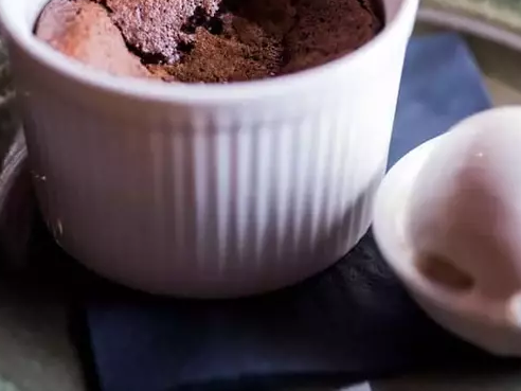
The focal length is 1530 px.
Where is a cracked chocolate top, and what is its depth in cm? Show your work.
Pixel: (214, 13)
Opposite edges: (39, 19), (376, 6)
Size in pixels = √((376 − 39)² + (19 − 6)²) = 337 px
Actual size ≈ 7.8 cm
Depth = focal length × actual size / size in pixels = 1530 × 7.8 / 337 = 35.4 cm
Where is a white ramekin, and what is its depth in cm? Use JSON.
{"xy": [202, 138], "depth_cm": 30.9}
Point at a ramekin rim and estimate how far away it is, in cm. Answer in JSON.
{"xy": [201, 89], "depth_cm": 30.4}
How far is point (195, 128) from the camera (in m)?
0.306
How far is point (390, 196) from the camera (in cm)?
33.7
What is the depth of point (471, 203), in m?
0.318
